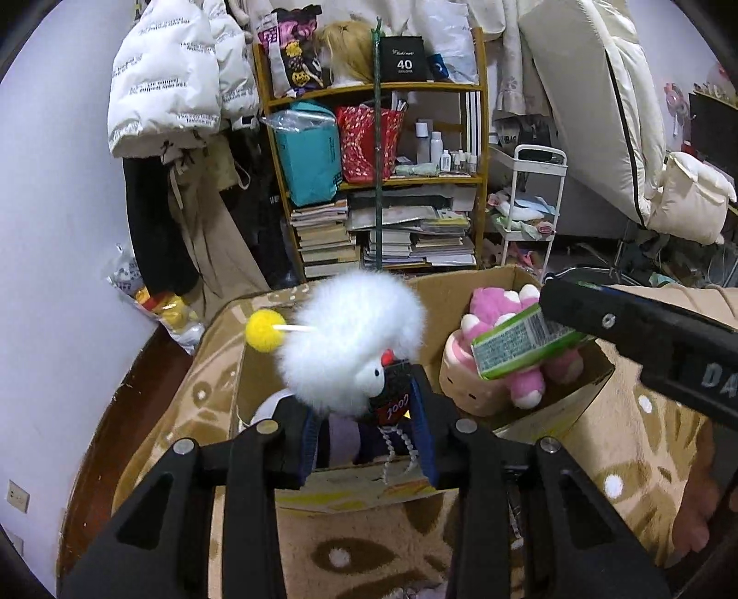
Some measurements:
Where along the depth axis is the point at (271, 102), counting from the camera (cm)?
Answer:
Roughly 67.3 centimeters.
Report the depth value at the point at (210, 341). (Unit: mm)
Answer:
The camera is 398 millimeters from the point at (210, 341).
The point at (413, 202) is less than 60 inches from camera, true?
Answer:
yes
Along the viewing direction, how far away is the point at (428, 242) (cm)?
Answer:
I'd estimate 102.3 centimeters.
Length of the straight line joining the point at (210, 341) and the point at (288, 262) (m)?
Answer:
It comes to 0.690 meters.
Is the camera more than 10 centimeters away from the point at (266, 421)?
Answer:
no
